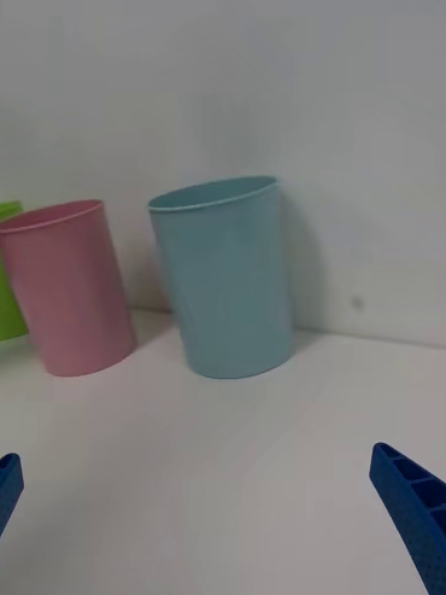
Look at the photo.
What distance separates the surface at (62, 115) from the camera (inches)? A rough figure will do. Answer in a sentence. The surface at (62, 115) is at a depth of 30 inches.
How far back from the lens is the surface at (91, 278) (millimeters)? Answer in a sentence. The surface at (91, 278) sits 591 millimeters from the camera.
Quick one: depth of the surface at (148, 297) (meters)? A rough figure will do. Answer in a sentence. Relative to the camera, the surface at (148, 297) sits at a depth of 0.82 meters.
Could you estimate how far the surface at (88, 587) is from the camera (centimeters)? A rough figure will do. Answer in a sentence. The surface at (88, 587) is at a depth of 33 centimeters.
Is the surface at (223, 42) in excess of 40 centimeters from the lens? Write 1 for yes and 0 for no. 1
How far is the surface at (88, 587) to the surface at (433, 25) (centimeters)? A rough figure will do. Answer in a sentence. The surface at (88, 587) and the surface at (433, 25) are 55 centimeters apart.
